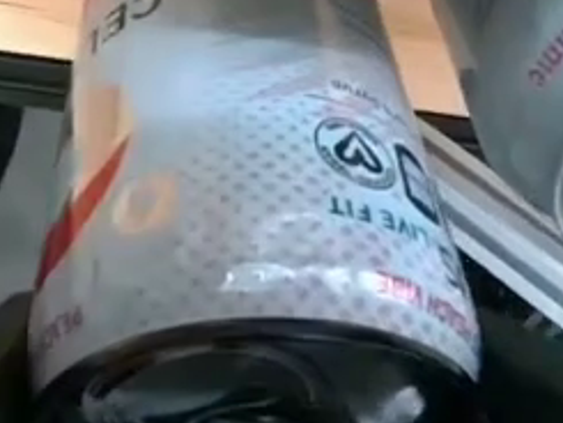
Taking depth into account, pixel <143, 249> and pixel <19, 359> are 1.9 cm apart.
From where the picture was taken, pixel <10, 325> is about 8.8 cm away.
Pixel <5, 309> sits 9.4 cm from the camera.
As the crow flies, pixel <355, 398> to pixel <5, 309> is 4.5 cm.
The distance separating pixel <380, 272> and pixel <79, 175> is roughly 3.9 cm.
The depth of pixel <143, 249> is 8.0 cm.
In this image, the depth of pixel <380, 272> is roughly 8.0 cm.
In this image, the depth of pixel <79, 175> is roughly 9.3 cm.
